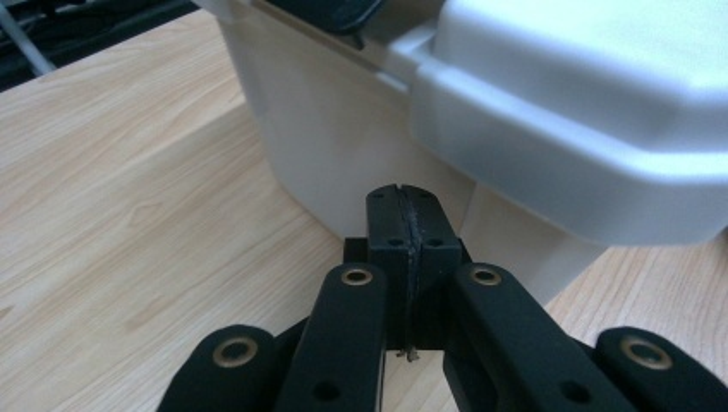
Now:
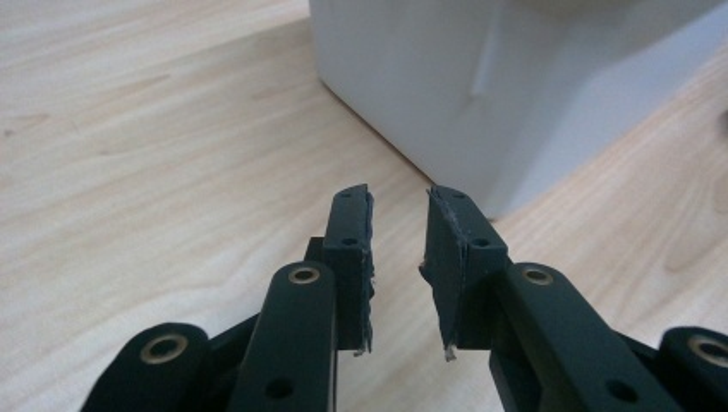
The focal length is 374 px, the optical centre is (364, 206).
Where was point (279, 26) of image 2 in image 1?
[162, 183]
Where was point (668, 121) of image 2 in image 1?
[655, 250]
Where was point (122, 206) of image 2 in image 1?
out of view
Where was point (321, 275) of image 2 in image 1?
on the gripper
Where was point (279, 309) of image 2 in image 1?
on the gripper
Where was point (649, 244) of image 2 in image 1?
out of view
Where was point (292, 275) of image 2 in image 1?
on the gripper
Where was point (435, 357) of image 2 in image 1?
out of view
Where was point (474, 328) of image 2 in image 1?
on the gripper
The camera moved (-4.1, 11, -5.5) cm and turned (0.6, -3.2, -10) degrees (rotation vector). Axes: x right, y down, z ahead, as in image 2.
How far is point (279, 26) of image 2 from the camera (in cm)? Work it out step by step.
Match in image 1: (162, 183)
Lens distortion: small
Corrected for the turn = (162, 183) rotated by (-0.6, 3.2, 10) degrees = (195, 156)
Parallax in y = 156 - 26 = 130 px
Pixels from centre = 156 - 206 = -50 px
Depth = (focal length × move down - pixels from centre × move ahead) / parallax = (374 × 11 - (-50) × (-5.5)) / 130 = (4114 - 275) / 130 = 3839 / 130 = 29.5 cm
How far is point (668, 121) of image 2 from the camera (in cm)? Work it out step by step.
Match in image 1: (655, 250)
Lens distortion: small
Corrected for the turn = (655, 250) rotated by (-0.6, 3.2, 10) degrees = (677, 310)
Parallax in y = 310 - 121 = 189 px
Pixels from centre = 310 - 206 = 104 px
Depth = (focal length × move down - pixels from centre × move ahead) / parallax = (374 × 11 - 104 × (-5.5)) / 189 = (4114 - (-572)) / 189 = 4686 / 189 = 24.8 cm
